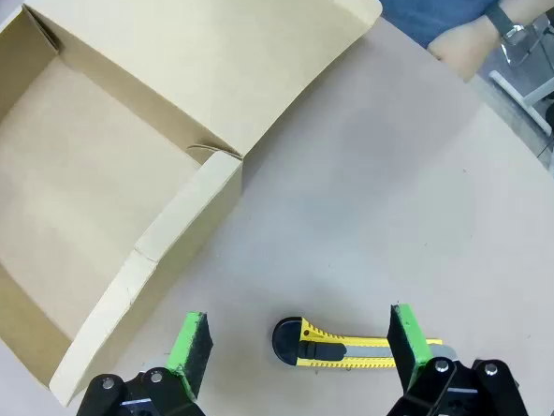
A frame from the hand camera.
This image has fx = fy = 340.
Report the point-to-point distance between the box near column 106, row 167 and pixel column 51, row 387. Give it in centimetres. around 17.5 cm
Give me the depth of the knife near column 358, row 347. Give it in centimetres. around 24.4 cm
Estimate how far from the lens pixel column 120, row 311 is. Give it in centimetres. around 15.7 cm
closer one? pixel column 156, row 27 / the box near column 106, row 167 pixel column 156, row 27
What's the difference between how far pixel column 51, row 387 is and how far pixel column 176, row 390 is from the camera (centimetres)? around 5.7 cm
